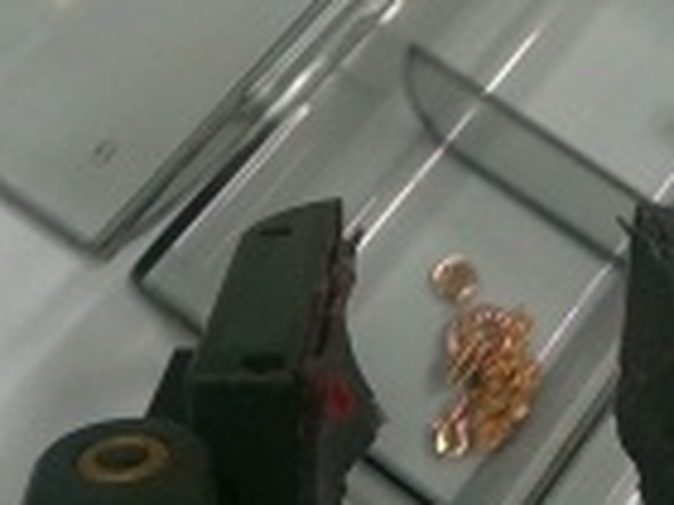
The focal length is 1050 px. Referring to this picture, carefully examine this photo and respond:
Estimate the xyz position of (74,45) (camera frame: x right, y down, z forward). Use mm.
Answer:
(-50, -40, 205)

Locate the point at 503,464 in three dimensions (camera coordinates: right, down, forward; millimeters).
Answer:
(28, 35, 172)

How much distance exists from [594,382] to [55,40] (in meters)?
0.120

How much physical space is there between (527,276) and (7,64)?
10.7 cm

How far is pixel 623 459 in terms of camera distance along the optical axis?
0.564 ft

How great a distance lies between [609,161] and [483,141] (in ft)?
0.090

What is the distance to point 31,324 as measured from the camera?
0.185m

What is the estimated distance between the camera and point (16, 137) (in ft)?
0.651

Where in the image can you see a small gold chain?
[483,377]

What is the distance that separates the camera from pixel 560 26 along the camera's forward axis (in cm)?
20.2

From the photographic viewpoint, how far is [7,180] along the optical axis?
195 millimetres

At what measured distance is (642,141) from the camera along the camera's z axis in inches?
7.60

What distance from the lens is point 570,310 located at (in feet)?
0.595

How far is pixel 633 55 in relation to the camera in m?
0.200
